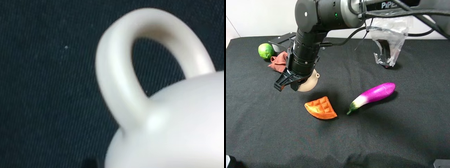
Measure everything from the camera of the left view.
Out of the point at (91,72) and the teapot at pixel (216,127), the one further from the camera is the point at (91,72).
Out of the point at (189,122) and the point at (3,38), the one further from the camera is the point at (3,38).
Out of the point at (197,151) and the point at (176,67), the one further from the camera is the point at (176,67).
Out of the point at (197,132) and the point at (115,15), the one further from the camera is the point at (115,15).
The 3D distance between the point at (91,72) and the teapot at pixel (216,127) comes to 0.145 m.
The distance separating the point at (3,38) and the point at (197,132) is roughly 0.185 m.
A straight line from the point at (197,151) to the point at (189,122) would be 0.007 m long.
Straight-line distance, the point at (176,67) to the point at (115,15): 0.055 m.
